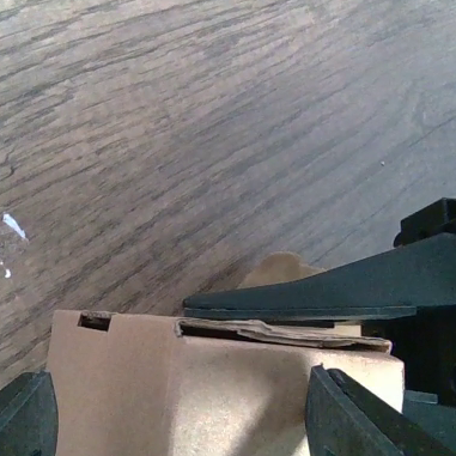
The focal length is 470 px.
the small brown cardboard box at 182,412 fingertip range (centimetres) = 0.6
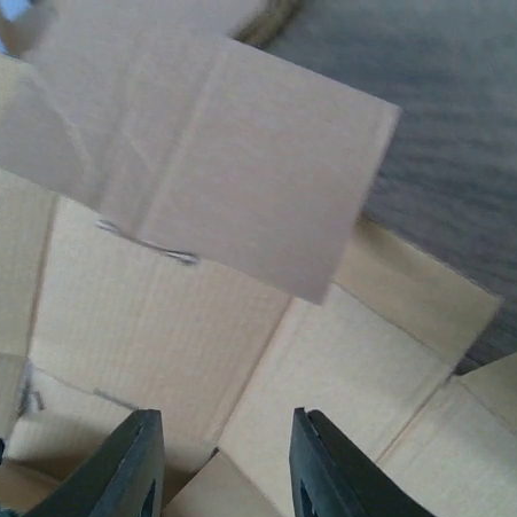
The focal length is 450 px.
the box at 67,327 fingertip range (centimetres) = 12.8
